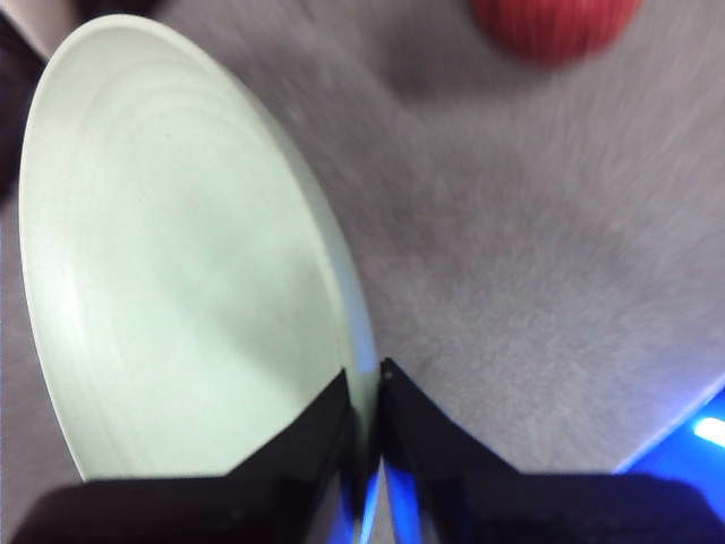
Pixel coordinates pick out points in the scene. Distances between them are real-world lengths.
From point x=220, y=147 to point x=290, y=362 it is 73 millimetres.
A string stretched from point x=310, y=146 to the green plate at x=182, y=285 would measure 102 millimetres.
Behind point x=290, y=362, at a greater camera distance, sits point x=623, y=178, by 54 millimetres.
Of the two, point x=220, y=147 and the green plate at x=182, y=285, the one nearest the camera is point x=220, y=147.
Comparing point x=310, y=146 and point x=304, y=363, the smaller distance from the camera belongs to point x=304, y=363.
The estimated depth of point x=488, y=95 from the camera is 245 millimetres.
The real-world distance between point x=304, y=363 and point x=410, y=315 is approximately 85 millimetres.
